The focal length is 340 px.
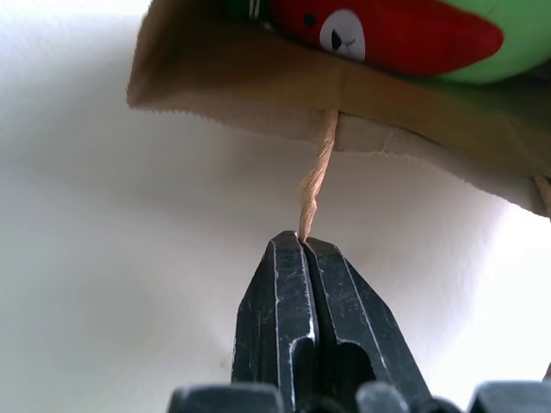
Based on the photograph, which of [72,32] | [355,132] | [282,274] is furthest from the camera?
[72,32]

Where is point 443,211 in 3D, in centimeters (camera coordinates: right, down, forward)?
(7.8, 0.2, 15.2)

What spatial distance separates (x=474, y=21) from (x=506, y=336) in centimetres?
12.1

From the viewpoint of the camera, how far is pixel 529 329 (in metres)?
0.13

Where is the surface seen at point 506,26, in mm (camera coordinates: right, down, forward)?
(88, -68, 126)

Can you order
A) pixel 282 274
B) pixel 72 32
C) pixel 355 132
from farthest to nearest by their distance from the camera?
pixel 72 32
pixel 355 132
pixel 282 274

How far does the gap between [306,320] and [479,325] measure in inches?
4.27

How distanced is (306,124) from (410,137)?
39 mm

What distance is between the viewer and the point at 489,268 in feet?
0.47

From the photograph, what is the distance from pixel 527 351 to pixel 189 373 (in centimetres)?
12.7

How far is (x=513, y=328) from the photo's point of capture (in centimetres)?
13.3

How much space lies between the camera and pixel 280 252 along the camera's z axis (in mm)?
74

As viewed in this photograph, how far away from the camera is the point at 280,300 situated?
0.205 feet

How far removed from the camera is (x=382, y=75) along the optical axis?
0.437 feet

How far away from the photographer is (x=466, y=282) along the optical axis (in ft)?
0.46

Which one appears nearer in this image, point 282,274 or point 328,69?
point 282,274

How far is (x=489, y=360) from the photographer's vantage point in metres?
0.13

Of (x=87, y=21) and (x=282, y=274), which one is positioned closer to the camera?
(x=282, y=274)

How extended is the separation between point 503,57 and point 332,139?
7.8 cm

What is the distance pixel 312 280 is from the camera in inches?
2.76

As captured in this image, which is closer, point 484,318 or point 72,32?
point 484,318

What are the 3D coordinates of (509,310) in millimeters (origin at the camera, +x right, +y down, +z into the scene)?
(96, 42, 136)

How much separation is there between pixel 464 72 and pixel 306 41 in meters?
0.06
